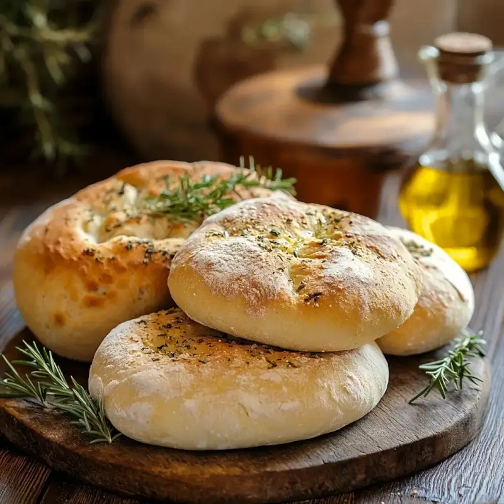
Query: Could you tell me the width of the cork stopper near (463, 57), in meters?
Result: 0.04
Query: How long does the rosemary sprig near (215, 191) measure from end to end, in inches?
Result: 4
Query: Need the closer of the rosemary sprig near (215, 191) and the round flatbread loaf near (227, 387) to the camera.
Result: round flatbread loaf
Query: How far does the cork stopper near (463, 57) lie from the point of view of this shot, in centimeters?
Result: 78
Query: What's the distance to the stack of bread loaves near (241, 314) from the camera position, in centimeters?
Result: 60
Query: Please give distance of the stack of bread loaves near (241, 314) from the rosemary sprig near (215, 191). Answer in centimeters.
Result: 12
